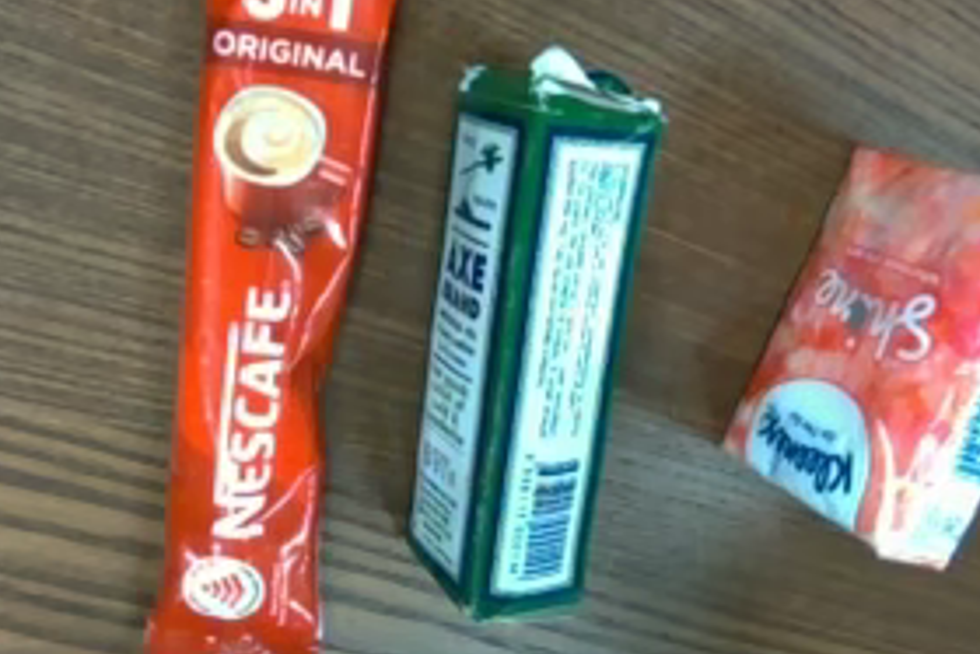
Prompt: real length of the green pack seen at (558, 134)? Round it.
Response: ~10 cm

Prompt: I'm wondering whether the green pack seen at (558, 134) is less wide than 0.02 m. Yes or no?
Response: No

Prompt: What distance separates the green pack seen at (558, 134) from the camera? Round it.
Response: ~18 cm

